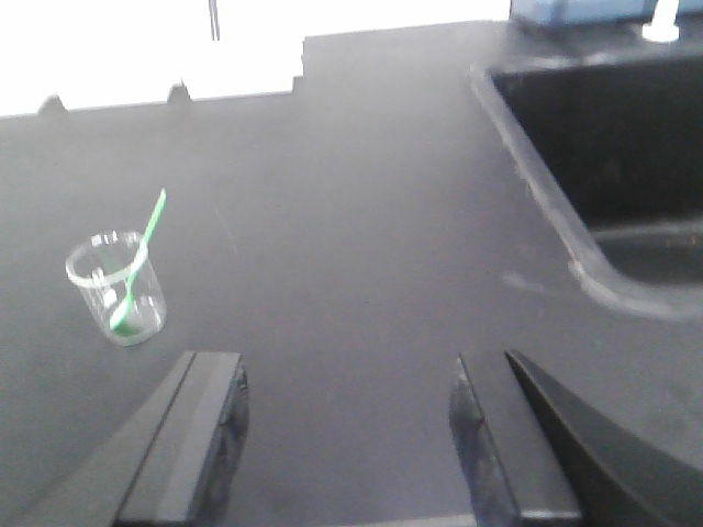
<question>What's the camera depth reading for the point at x=302, y=410?
[1] 178 mm [2] 318 mm [3] 100 mm</question>
<answer>2</answer>
<question>What's nearer the camera in this picture, the point at x=375, y=338 or the point at x=437, y=473?
[1] the point at x=375, y=338 [2] the point at x=437, y=473</question>
<answer>2</answer>
<question>Distance of the point at x=611, y=311 from the lens?
[1] 544 mm [2] 359 mm</question>
<answer>2</answer>
<question>Can you estimate how far the point at x=437, y=473 is from the point at x=173, y=178?
[1] 190 mm [2] 384 mm [3] 94 mm [4] 47 mm</question>
<answer>2</answer>
<question>Depth to the point at x=514, y=324, please.
[1] 356 mm [2] 99 mm [3] 675 mm [4] 188 mm</question>
<answer>1</answer>
<question>Distance from camera: which is greater, the point at x=173, y=178 or the point at x=146, y=115?
[1] the point at x=146, y=115 [2] the point at x=173, y=178</question>
<answer>1</answer>
<question>Kindly provide the distance between the point at x=514, y=324 and the point at x=611, y=311.
[1] 64 mm [2] 128 mm [3] 46 mm [4] 91 mm</question>
<answer>1</answer>
